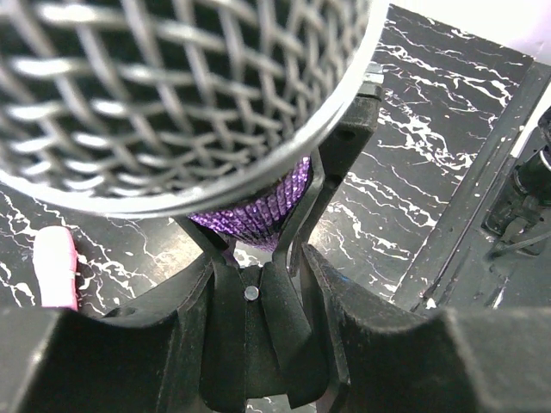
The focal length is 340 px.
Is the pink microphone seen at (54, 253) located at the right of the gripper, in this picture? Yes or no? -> no
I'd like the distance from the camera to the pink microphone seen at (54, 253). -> roughly 39.3 centimetres
